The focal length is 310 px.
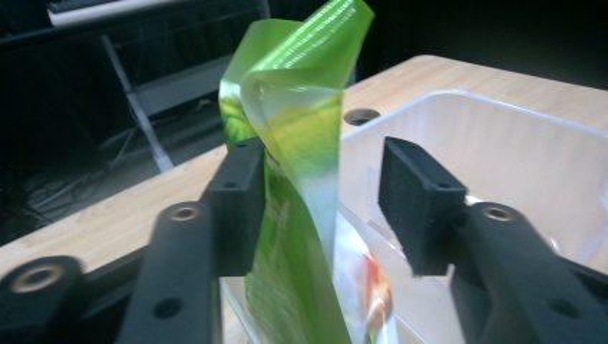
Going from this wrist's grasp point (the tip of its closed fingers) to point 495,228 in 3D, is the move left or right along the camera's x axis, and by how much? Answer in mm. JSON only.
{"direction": "right", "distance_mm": 37}

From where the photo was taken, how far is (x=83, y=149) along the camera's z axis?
1.382m

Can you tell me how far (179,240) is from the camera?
0.212 feet

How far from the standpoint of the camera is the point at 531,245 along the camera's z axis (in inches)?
2.43

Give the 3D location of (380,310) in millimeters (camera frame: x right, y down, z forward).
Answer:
(40, 72, 161)

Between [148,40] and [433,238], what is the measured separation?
1915 millimetres

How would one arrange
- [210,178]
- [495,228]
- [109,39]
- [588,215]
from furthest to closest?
1. [109,39]
2. [210,178]
3. [588,215]
4. [495,228]

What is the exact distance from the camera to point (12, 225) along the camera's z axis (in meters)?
1.250

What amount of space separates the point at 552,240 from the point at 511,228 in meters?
0.238

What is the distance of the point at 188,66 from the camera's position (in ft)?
6.125

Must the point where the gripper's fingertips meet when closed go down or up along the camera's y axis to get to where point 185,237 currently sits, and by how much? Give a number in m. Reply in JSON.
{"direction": "down", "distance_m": 0.018}

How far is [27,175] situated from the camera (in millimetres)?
1508

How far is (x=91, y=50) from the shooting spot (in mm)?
1539

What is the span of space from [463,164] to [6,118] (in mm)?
1694

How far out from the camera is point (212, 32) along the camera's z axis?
74.90 inches

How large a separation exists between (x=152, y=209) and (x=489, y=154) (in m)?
0.329

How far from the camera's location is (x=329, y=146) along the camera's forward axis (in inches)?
3.50

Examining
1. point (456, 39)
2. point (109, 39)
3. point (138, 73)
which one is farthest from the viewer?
point (138, 73)

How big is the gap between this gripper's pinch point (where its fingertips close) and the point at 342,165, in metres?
0.130

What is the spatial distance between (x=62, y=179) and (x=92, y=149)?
33.5 centimetres

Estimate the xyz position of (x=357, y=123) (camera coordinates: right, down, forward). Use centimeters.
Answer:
(7.2, -6.5, 41.9)

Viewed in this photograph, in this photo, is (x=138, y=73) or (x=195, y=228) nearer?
(x=195, y=228)

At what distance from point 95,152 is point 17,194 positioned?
1.394 feet

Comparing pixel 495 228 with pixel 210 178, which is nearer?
pixel 495 228

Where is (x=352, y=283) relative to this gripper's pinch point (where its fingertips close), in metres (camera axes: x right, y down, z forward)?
(0.019, 0.060, 0.046)

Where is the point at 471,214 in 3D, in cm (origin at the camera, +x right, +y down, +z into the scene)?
(3.9, 1.0, 7.3)

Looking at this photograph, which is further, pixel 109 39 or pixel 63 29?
pixel 109 39
